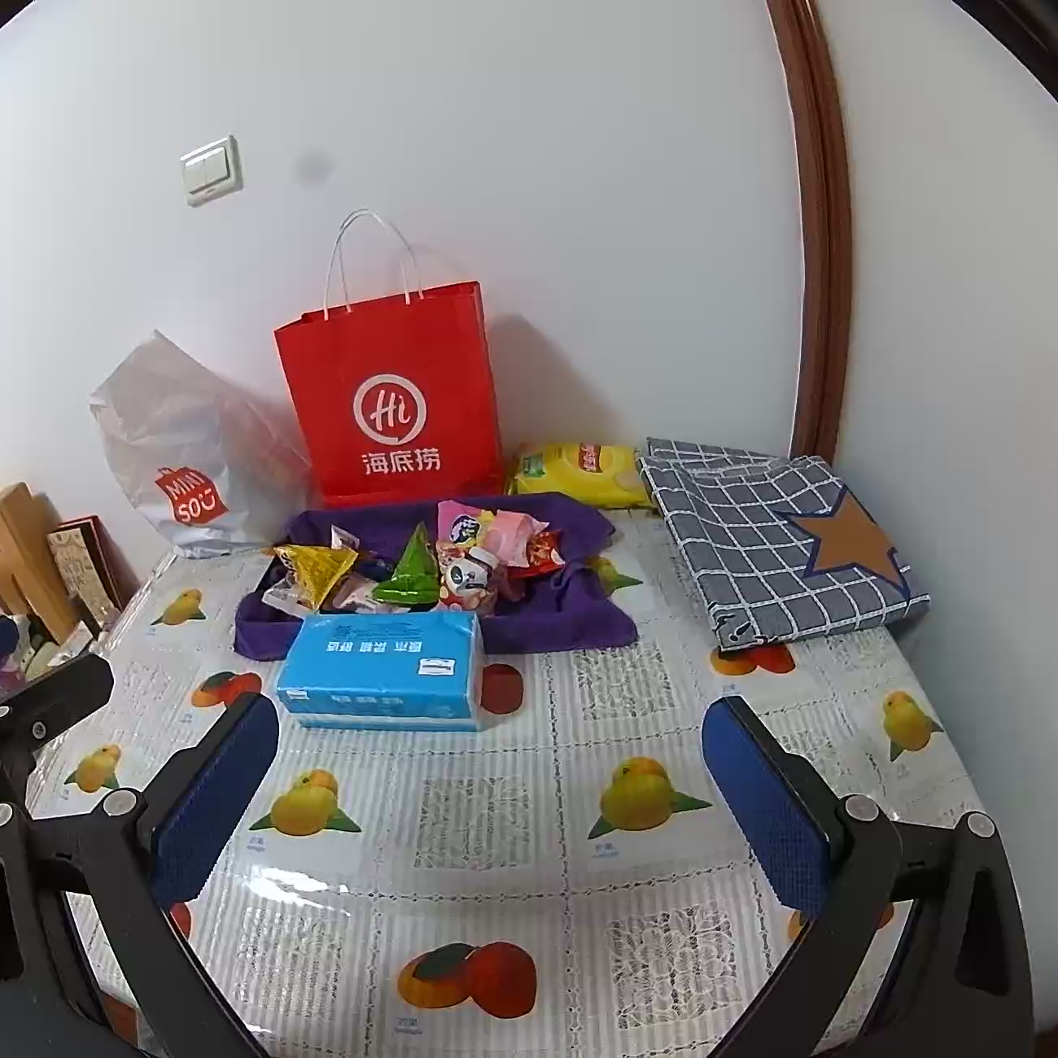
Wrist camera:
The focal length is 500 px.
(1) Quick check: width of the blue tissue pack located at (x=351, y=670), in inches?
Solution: 3.6 in
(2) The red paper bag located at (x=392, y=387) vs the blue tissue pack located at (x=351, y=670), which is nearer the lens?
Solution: the blue tissue pack
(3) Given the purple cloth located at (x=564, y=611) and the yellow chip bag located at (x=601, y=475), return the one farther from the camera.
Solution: the yellow chip bag
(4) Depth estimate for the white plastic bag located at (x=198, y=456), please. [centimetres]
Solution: 50.7 cm
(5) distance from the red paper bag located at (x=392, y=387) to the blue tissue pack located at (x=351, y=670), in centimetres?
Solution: 30.8 cm
